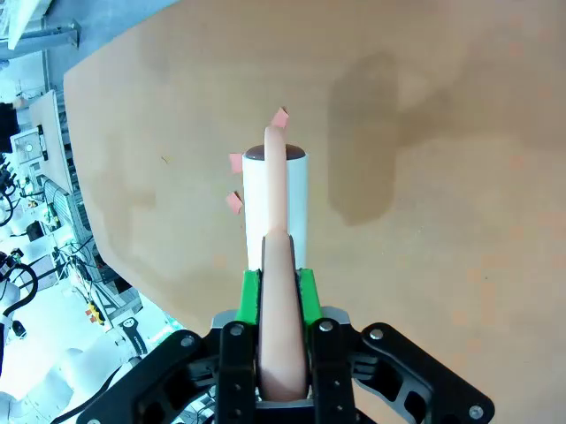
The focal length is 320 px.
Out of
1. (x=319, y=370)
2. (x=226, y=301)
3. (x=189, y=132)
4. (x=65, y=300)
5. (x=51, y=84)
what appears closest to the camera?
(x=319, y=370)

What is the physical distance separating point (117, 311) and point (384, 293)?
6.972 feet

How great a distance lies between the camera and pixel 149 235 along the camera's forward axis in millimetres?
600

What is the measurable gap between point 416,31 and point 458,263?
0.182 metres

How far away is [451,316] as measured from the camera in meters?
0.247

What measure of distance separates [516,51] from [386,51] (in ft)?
0.329

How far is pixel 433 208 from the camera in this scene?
230mm

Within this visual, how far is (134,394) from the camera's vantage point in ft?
0.290

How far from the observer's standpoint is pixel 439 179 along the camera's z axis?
0.220m

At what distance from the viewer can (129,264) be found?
74.1cm

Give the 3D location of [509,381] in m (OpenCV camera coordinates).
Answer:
(0.212, 0.153, 0.218)

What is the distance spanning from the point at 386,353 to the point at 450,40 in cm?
20.4

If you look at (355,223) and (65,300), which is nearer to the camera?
(355,223)

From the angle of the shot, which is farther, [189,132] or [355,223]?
[189,132]

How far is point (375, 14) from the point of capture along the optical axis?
0.205 metres

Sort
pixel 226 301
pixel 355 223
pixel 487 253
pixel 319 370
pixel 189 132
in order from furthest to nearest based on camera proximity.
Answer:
pixel 226 301 → pixel 189 132 → pixel 355 223 → pixel 487 253 → pixel 319 370

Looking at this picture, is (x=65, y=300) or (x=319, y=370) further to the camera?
(x=65, y=300)

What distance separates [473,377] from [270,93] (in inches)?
13.65

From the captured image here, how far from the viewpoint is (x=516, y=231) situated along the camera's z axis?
7.48 inches

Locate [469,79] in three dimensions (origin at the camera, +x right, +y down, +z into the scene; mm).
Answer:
(127, -96, 180)

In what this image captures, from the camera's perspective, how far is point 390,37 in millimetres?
205

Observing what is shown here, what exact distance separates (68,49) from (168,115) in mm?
3600

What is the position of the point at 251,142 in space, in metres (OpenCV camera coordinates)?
(-0.035, -0.083, 0.341)
